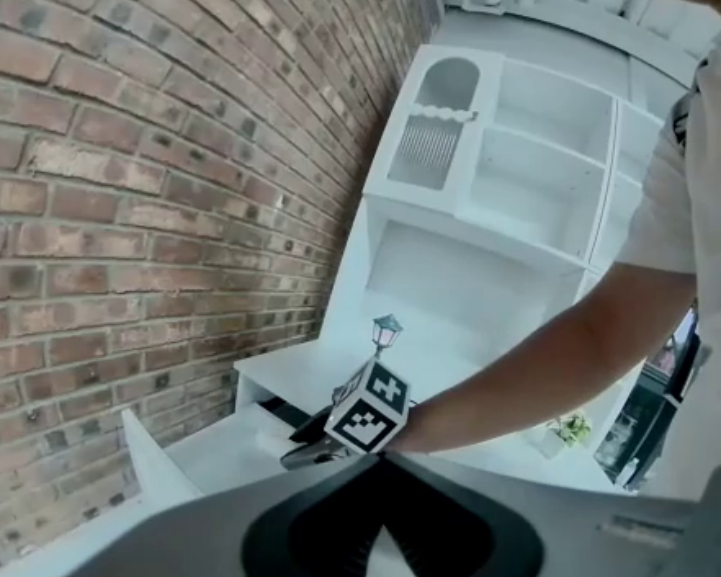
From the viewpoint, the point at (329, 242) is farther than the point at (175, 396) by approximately 47.1 centimeters.
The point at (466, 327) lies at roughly 91.1 centimeters from the camera.
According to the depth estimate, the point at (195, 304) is 51.5 centimeters from the camera.
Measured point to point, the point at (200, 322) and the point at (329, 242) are 56.5 centimeters apart.
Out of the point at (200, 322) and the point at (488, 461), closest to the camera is the point at (488, 461).
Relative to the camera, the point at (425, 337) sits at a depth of 97.1 centimeters.
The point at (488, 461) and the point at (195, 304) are 73.9 centimeters apart.
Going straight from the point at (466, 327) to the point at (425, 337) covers 16.9 centimeters.
